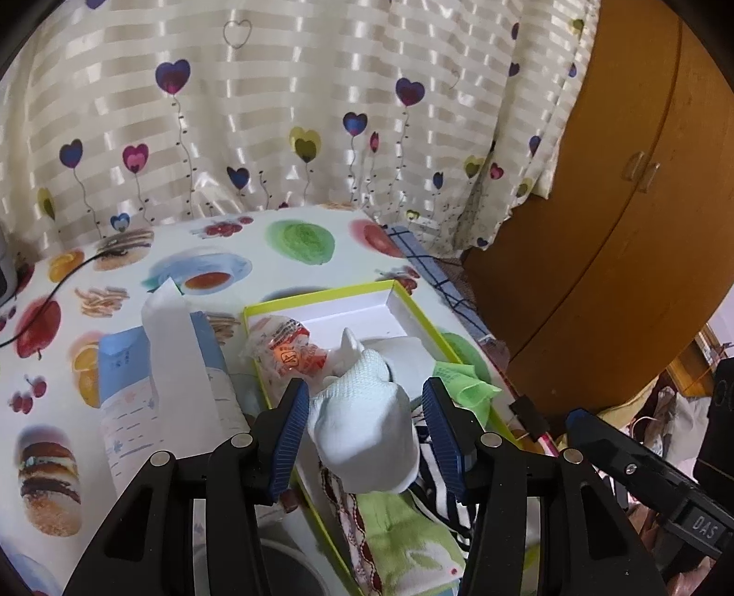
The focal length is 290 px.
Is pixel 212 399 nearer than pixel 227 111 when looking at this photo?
Yes

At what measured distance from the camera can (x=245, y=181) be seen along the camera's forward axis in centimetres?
45.4

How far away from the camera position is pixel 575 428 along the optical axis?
0.095m

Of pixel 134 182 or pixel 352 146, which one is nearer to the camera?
pixel 134 182

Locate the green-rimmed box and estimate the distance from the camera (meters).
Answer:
(318, 299), 0.253 meters

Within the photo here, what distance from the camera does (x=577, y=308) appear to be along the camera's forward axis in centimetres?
69.7

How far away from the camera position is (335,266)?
33.3cm

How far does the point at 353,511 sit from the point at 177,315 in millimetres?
141

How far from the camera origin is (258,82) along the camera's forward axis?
1.116 ft

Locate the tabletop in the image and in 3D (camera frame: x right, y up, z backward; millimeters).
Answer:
(131,255), at (-288, 57, -265)

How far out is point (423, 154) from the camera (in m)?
0.609

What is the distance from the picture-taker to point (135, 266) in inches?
10.00

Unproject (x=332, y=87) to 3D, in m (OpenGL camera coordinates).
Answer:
(-0.058, 0.363, -0.396)

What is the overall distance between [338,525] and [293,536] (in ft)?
0.125

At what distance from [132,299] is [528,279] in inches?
38.45

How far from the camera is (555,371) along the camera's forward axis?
0.787m

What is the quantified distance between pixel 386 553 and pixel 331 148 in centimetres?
56.8

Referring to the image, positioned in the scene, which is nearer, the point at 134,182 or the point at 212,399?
the point at 212,399

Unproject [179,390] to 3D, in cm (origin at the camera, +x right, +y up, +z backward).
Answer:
(-8.6, -4.2, -10.7)
